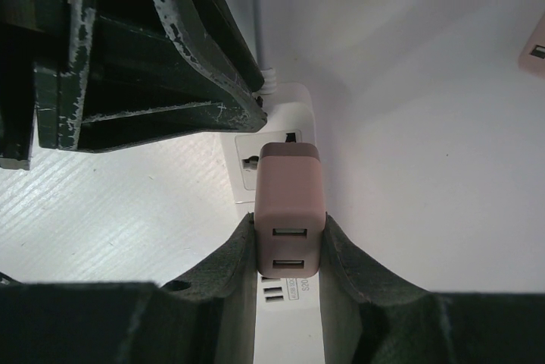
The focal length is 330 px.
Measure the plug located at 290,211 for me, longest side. ~2.2 inches
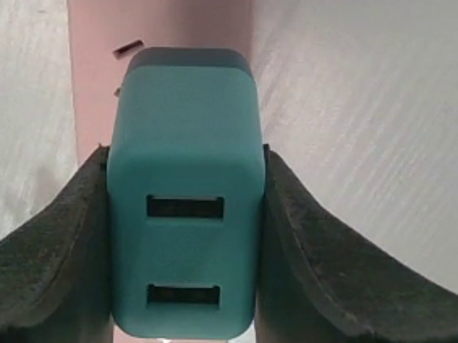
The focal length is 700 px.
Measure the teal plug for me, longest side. ~2.2 inches
